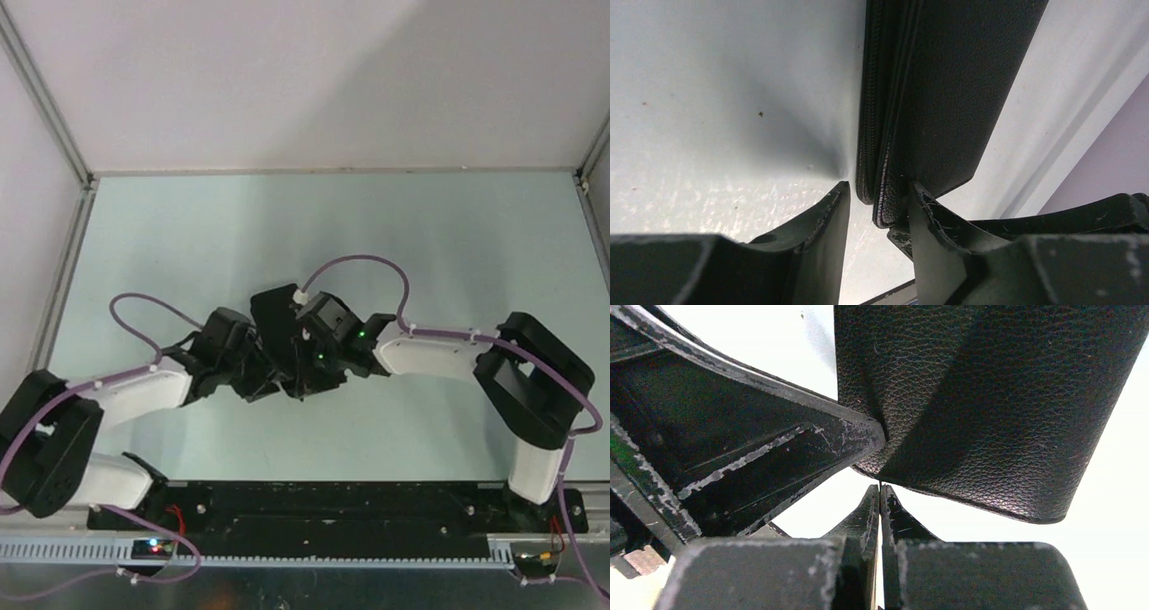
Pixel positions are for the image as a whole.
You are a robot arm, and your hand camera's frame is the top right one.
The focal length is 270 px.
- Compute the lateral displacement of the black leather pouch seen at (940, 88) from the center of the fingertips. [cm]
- It comes to 3.2cm to the right.
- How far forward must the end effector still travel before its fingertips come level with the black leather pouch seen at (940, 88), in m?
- Something like 0.034m.
